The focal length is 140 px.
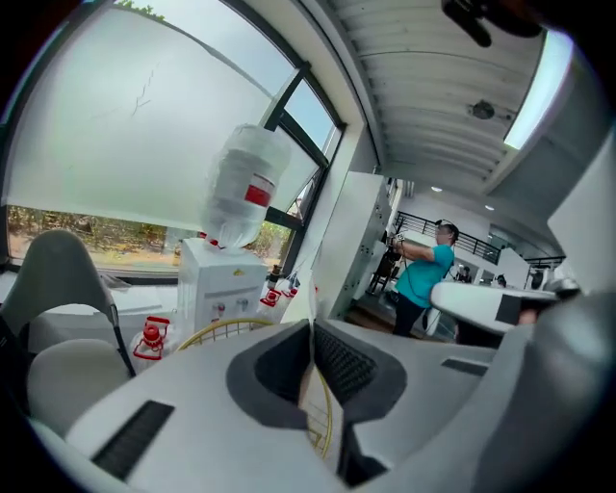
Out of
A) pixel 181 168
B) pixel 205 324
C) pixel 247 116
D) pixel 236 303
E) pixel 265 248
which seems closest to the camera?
pixel 205 324

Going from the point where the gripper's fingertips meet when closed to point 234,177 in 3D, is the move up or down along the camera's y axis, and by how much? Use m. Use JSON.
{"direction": "up", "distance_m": 0.280}

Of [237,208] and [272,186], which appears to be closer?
[237,208]

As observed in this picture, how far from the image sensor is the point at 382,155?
2.049 metres

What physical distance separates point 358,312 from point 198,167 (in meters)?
2.704

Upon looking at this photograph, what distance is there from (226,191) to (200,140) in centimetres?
71.5

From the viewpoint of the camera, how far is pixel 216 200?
1.362ft

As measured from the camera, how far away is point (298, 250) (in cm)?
179.1

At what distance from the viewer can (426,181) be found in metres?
1.903

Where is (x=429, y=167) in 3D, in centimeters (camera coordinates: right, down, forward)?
(206.7, -137.2, 184.6)

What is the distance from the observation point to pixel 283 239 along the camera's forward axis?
1.796m

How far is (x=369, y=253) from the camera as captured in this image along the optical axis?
5.949 ft

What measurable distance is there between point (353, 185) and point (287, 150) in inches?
45.28

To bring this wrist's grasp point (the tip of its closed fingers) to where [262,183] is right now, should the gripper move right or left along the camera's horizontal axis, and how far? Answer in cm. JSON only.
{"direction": "left", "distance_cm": 16.6}

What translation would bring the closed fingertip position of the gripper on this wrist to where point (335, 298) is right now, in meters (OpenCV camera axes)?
(0.283, 0.483, 1.351)

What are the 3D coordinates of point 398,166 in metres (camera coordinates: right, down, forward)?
(1.659, -1.489, 2.188)

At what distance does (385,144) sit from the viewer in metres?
1.943

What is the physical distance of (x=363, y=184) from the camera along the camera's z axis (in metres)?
1.397

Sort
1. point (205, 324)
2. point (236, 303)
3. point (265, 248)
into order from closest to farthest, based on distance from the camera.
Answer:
point (205, 324), point (236, 303), point (265, 248)

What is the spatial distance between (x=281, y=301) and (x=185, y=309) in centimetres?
71.5

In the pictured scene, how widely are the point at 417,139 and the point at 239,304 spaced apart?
275.1cm

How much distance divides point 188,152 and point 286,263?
4.830ft

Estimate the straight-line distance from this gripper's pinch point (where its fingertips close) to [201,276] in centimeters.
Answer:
43.4

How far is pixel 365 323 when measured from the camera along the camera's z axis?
6.669ft

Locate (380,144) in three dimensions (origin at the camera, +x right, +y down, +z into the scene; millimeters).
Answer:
(1110, -1570, 1807)

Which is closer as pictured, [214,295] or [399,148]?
[214,295]

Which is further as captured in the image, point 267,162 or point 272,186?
point 272,186
